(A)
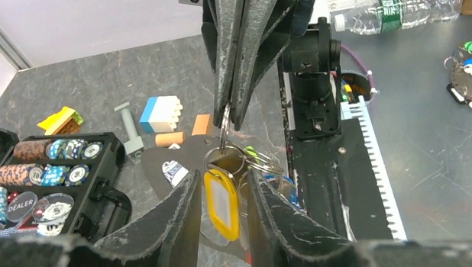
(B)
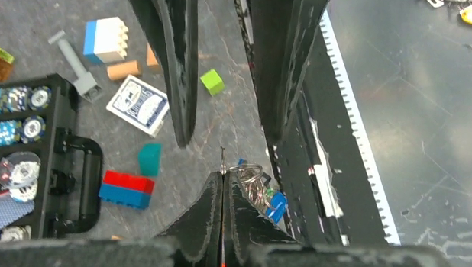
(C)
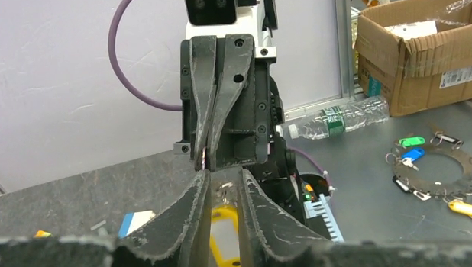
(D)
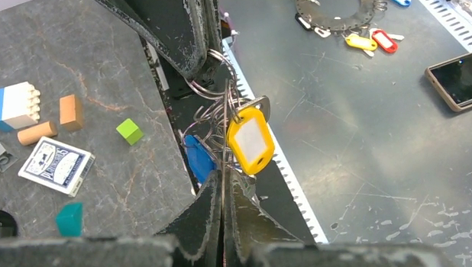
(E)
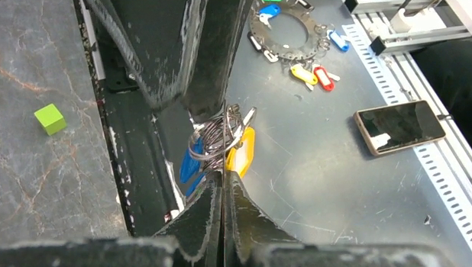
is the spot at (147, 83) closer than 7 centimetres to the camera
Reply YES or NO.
NO.

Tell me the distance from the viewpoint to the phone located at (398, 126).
55.7 centimetres.

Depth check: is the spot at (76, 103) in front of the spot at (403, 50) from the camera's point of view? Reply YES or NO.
YES.

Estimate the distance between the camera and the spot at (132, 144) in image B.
49.7 centimetres.

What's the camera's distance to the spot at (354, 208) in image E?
47.8 centimetres.

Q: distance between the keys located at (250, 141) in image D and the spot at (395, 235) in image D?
33.9 centimetres.

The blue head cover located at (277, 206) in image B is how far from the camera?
43.0 centimetres.

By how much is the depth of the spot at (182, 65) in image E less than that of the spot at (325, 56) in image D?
43.6 centimetres.

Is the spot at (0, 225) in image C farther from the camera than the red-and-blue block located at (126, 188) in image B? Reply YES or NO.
YES.

